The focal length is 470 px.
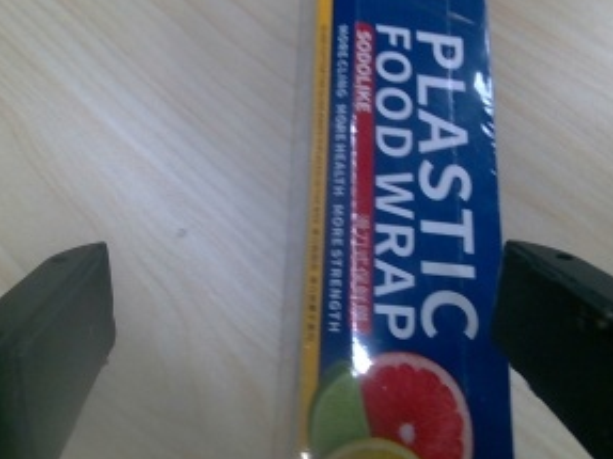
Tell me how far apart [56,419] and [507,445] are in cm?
9.4

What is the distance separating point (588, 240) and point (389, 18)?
112 mm

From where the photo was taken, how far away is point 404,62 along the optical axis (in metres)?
0.13

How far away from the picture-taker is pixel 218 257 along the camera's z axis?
166 millimetres

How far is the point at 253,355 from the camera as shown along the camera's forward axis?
158 mm

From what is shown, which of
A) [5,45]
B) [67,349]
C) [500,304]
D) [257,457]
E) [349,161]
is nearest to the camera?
[67,349]

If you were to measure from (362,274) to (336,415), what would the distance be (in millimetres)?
32

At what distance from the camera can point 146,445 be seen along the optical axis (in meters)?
0.15

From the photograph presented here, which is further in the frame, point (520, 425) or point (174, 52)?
point (174, 52)

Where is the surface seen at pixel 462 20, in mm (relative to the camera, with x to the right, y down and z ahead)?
(43, -59, 136)

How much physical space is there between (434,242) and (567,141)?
107mm

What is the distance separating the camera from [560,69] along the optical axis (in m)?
0.20

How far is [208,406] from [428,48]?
129 mm

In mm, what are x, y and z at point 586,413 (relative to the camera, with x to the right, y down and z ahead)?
(43, 29, 76)

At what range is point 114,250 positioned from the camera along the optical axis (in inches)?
6.42

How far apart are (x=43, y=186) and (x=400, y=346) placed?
0.14 m

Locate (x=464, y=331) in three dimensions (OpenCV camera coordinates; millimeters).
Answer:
(36, 24, 112)

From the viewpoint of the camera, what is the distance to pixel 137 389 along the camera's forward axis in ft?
0.50

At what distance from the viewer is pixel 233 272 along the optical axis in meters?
0.17

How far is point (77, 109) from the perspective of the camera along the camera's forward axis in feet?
0.58

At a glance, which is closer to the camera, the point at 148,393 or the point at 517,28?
the point at 148,393

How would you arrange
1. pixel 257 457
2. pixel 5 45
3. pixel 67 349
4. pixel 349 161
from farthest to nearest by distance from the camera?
pixel 5 45, pixel 257 457, pixel 349 161, pixel 67 349
